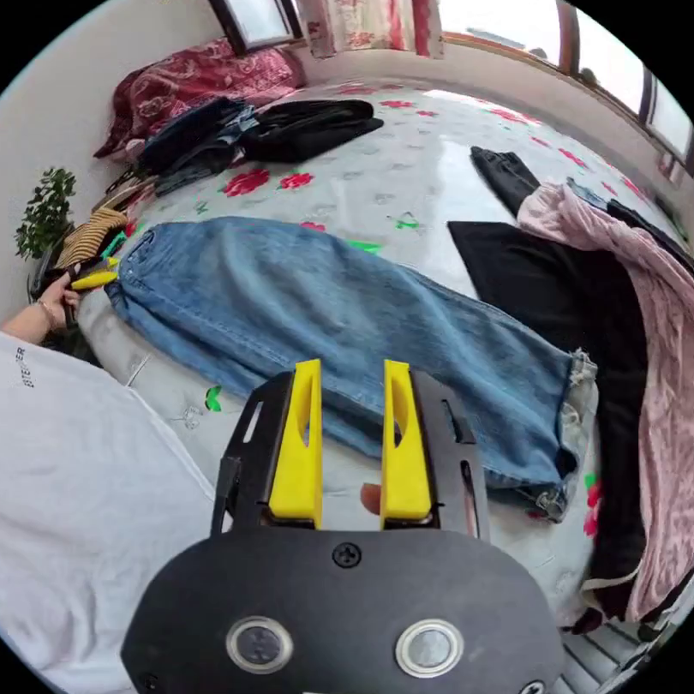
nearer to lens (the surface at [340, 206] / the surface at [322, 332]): the surface at [322, 332]
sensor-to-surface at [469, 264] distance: 36.9cm
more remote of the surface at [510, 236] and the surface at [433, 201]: the surface at [433, 201]
